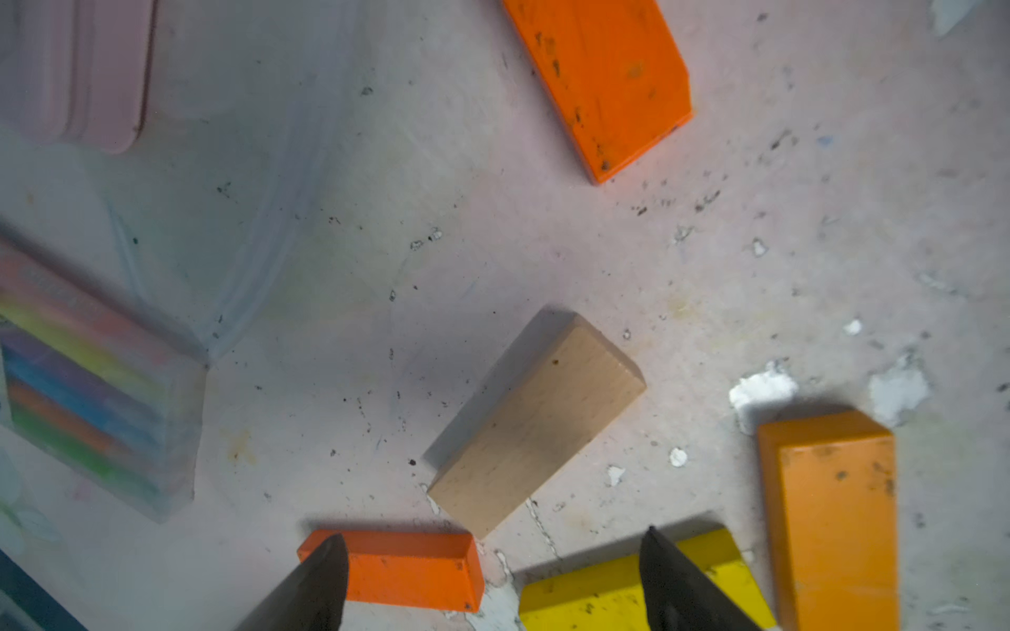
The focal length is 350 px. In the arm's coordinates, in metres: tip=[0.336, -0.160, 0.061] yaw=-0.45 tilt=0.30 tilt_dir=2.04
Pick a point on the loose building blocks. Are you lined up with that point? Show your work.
Loose building blocks: pixel (408, 567)
Spot straight below the gripper: (517, 456)
Gap right in the picture ≈ -0.049 m
Gap up in the picture ≈ -0.062 m
Picture right, in the arm's axes = (cos(yaw), sin(yaw)) = (cos(-0.45), sin(-0.45)) = (0.900, -0.435)
Picture up, in the arm's axes = (-sin(yaw), cos(yaw)) = (0.435, 0.900)
Move = gap right · picture right + gap up · picture up = -0.049 · (0.900, -0.435) + (-0.062) · (0.435, 0.900) = (-0.071, -0.034) m
Goal = tip + move = (0.336, -0.160) + (-0.071, -0.034) = (0.265, -0.194) m
Length of the move = √((-0.071)² + (-0.034)²) = 0.079 m
Lined up (within 0.02 m)? 0.079 ≥ 0.02, so no
